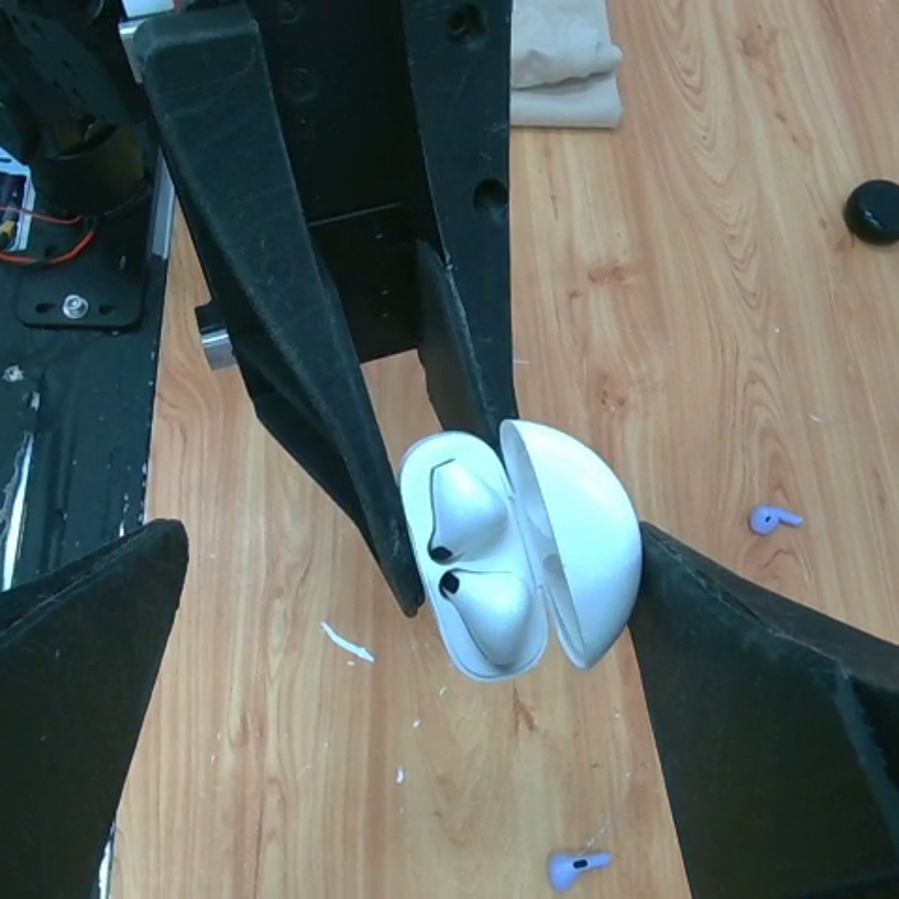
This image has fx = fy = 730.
In the real world, how wide is the white earbud at [493, 600]? Use inches.
0.5 inches
